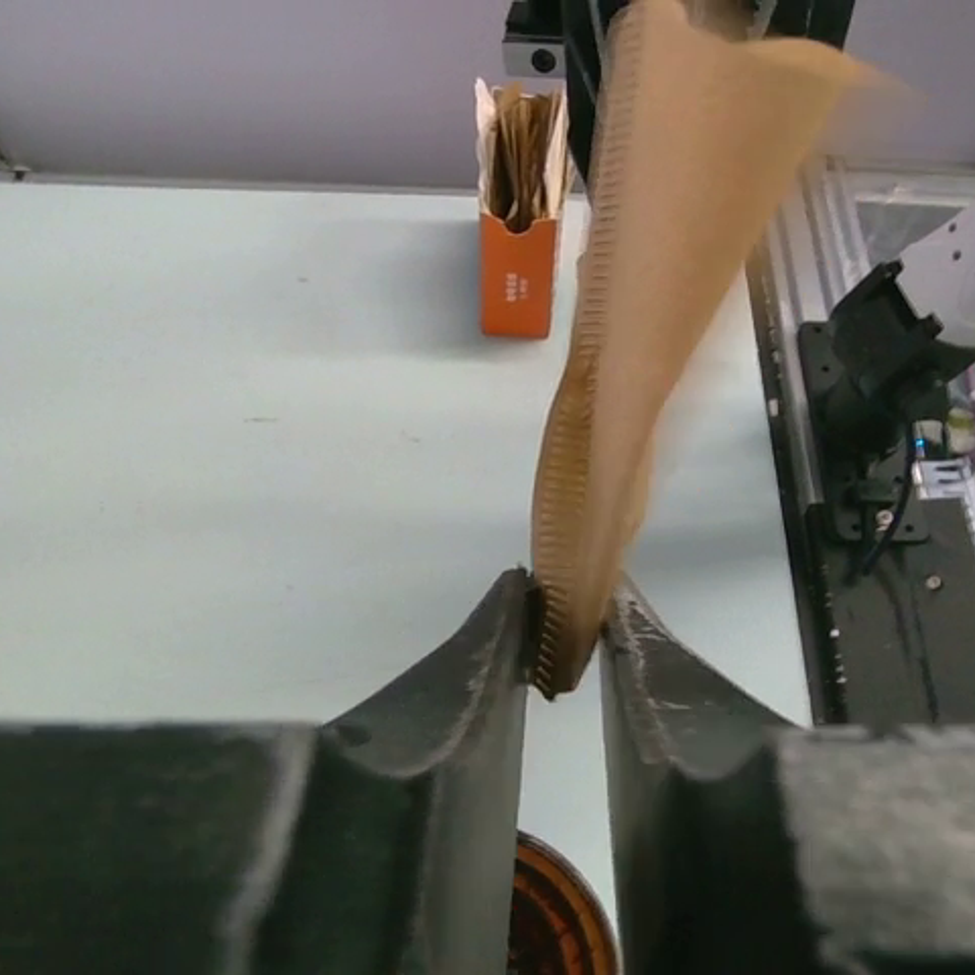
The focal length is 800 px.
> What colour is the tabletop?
Pale bluish white
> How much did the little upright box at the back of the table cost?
The photo gives no way to tell what the box cost.
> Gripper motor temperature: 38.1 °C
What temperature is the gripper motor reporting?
The gripper motor is reporting 38.1 °C.
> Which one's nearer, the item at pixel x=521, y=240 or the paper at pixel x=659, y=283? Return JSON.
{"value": "paper"}
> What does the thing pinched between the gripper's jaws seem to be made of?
It looks like it's made of brown paper.
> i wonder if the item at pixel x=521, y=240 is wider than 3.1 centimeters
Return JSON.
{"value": true}
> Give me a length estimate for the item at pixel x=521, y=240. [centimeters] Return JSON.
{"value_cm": 17.7}
